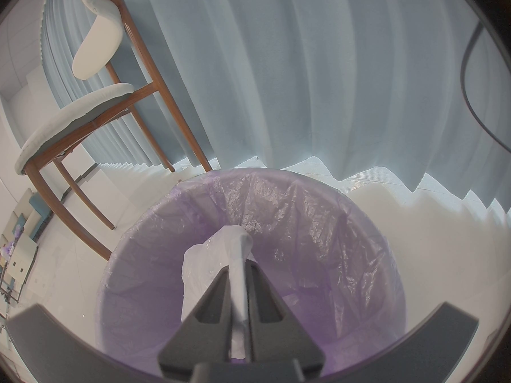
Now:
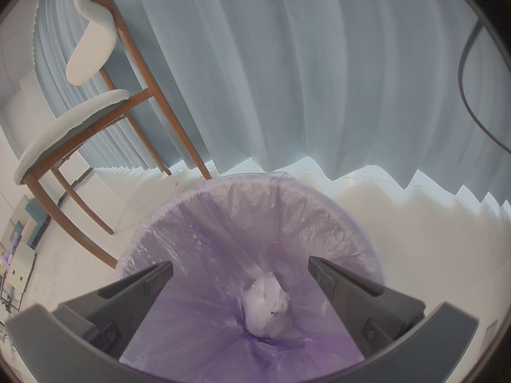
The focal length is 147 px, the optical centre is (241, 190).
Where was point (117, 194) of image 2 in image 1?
[120, 189]
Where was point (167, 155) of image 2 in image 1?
[171, 152]
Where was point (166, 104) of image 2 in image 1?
[171, 99]
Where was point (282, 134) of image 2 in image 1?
[288, 132]
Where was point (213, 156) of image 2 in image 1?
[218, 153]
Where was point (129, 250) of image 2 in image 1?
[124, 240]
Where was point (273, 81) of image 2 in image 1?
[279, 77]
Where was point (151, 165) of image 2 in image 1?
[155, 162]
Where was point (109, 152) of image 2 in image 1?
[114, 148]
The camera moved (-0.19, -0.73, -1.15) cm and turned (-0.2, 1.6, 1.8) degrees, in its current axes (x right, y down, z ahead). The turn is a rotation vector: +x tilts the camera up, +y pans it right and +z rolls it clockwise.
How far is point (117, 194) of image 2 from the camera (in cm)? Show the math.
In image 1: (120, 189)
Lens distortion: too large to triangulate
Depth by eye ≈ 84.9 cm
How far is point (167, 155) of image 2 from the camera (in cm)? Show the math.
In image 1: (171, 152)
Lens distortion: too large to triangulate
Depth by eye ≈ 71.5 cm
